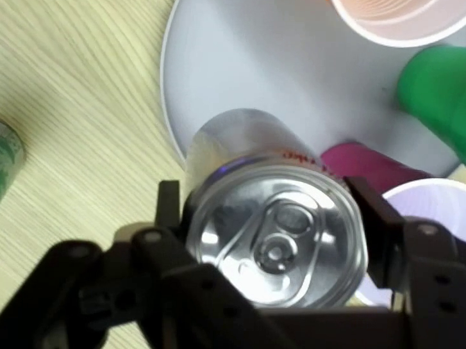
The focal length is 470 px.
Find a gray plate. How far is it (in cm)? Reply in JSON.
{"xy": [264, 52], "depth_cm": 35.4}
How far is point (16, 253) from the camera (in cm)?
41.7
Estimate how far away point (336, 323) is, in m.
0.095
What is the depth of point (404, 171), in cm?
31.8
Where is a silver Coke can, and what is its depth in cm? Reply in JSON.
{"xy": [272, 218], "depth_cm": 14.3}
